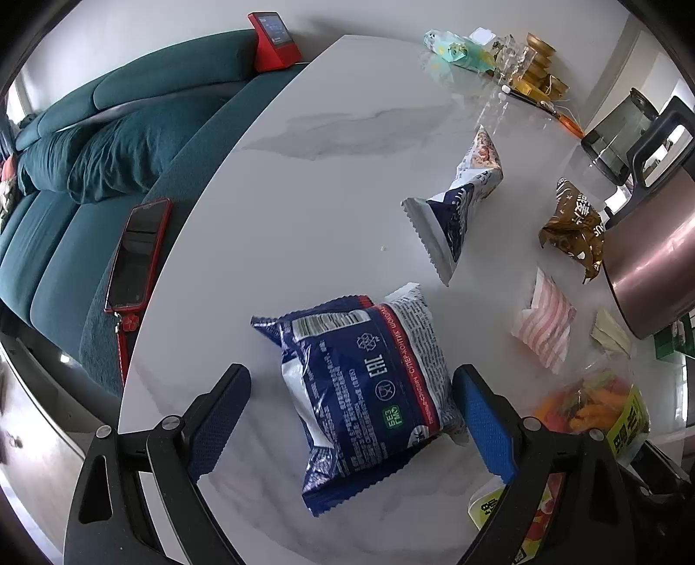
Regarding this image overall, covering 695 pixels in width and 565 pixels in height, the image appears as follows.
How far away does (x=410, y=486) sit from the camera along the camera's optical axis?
101 mm

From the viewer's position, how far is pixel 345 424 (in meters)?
0.08

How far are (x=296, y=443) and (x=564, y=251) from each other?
254 mm

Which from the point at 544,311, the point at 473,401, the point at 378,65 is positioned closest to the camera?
the point at 473,401

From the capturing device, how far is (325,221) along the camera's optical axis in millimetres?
157

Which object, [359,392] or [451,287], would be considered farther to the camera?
[451,287]

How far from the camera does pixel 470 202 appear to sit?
14.9 centimetres

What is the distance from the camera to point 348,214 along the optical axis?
0.16 meters

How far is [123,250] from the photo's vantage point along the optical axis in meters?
0.24

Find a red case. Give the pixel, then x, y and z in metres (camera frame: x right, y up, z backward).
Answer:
[139, 256], at (-0.253, 0.045, -0.246)

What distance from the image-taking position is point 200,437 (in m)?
0.07

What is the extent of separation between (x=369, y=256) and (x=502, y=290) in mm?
91

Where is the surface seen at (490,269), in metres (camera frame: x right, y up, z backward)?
(0.094, 0.016, -0.159)

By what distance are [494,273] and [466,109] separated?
272 mm

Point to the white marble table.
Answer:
(330,174)

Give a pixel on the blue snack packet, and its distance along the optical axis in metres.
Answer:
(359, 391), 0.088 metres

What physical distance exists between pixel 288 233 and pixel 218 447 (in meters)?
0.12

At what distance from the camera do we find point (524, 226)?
0.18 meters

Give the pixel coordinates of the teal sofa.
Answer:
(108,142)

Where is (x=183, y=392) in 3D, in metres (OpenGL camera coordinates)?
(-0.081, -0.048, -0.106)

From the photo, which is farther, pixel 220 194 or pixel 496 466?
pixel 220 194
